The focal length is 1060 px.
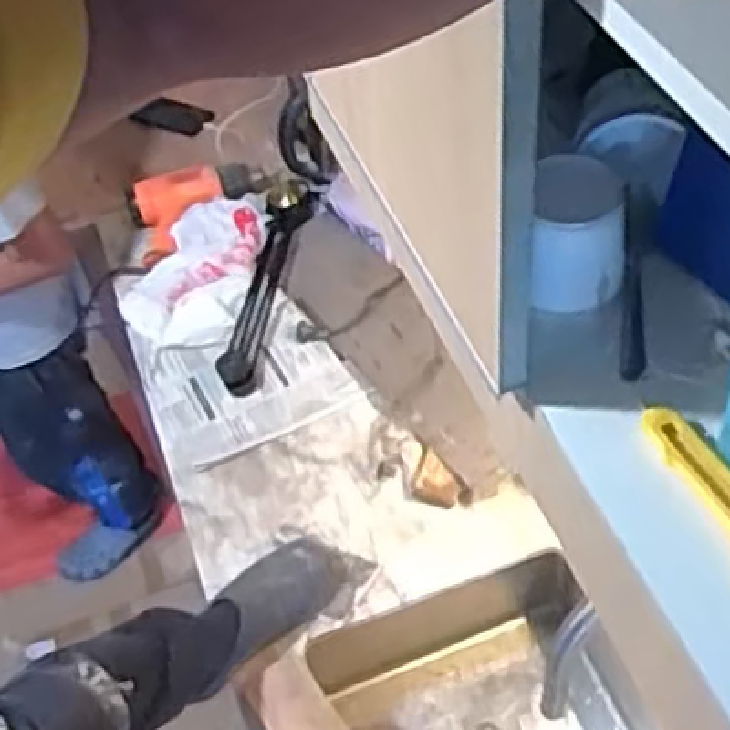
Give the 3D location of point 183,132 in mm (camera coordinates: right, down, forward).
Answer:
(-351, -451, 2058)

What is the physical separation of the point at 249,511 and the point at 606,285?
86.8cm

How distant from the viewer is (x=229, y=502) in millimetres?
1518

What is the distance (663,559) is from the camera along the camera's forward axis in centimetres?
63.0

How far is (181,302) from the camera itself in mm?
1654

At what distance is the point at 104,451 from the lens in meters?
2.157

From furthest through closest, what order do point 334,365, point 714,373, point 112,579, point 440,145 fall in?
point 112,579 → point 334,365 → point 440,145 → point 714,373

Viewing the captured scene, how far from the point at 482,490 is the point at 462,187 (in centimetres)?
41.5

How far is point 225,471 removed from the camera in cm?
154.6

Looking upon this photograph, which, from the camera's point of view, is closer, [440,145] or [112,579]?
[440,145]

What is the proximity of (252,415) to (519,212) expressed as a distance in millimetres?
1064

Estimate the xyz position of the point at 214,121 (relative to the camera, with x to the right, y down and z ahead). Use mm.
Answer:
(-289, -468, 2036)

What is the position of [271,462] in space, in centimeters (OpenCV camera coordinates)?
(-13.6, 14.1, 155.7)

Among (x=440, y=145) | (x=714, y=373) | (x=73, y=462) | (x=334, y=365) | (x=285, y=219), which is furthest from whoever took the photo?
(x=73, y=462)

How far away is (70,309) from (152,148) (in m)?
0.438

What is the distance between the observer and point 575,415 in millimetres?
696

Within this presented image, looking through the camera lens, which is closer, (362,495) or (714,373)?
(714,373)

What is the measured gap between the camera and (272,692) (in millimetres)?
1307

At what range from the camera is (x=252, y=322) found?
168.2 cm

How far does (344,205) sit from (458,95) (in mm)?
469

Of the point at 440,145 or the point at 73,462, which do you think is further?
the point at 73,462

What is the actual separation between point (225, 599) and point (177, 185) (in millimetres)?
834

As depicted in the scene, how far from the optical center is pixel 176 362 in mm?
1669
